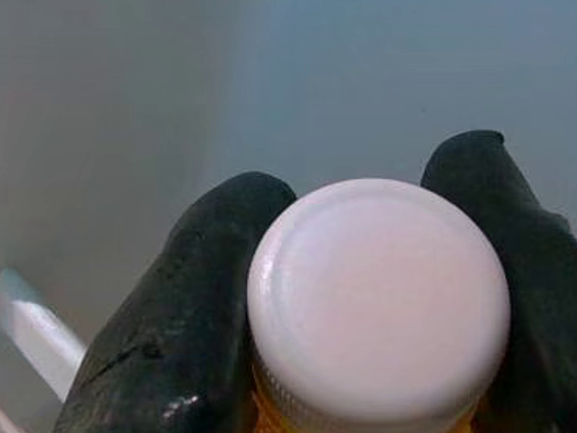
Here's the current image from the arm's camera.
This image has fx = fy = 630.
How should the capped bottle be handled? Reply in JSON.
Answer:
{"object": "capped bottle", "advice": "Grip the sides gently but firmly and keep it upright."}
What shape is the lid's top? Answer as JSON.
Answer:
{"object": "lid", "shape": "round"}
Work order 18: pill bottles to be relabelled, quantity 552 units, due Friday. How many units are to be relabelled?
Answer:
552 units
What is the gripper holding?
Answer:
It is holding an amber container with a white lid.
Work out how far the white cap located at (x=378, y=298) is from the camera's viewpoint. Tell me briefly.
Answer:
Maybe 6.6 cm.
